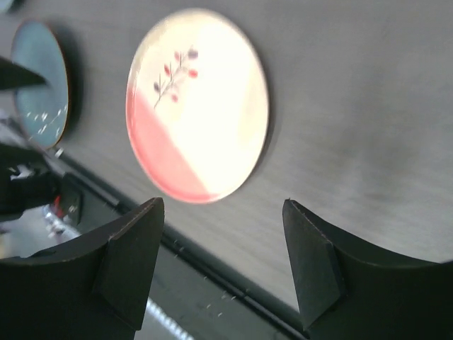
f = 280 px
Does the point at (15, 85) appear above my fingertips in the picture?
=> yes
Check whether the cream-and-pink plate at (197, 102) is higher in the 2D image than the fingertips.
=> yes
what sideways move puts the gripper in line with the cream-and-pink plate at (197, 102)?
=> 3.3 cm left
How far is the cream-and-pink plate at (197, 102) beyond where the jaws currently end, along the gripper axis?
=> around 18.0 cm
